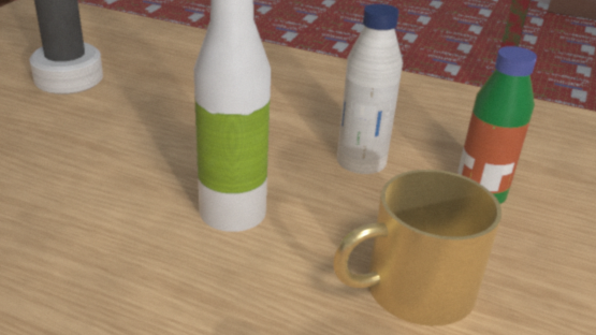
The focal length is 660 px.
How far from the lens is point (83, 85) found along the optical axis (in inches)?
29.69

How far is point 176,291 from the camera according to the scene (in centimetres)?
49.9

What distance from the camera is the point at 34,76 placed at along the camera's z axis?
75.2cm

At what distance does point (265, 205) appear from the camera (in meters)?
0.580

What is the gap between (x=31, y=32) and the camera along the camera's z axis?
89.9 centimetres

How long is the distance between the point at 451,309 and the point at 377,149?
7.87 inches

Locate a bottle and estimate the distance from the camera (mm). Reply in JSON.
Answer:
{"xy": [232, 98], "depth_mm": 492}

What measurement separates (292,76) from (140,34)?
0.241 metres

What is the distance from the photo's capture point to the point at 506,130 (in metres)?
0.571

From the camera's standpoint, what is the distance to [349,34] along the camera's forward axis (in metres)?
2.533

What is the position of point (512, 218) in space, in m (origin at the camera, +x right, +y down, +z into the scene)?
(0.191, 0.046, 0.602)

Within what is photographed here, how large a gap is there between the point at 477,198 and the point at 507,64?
0.406ft

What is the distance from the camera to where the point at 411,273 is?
1.522 ft

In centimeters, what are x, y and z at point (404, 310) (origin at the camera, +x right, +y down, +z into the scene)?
(7.7, 10.5, 48.4)
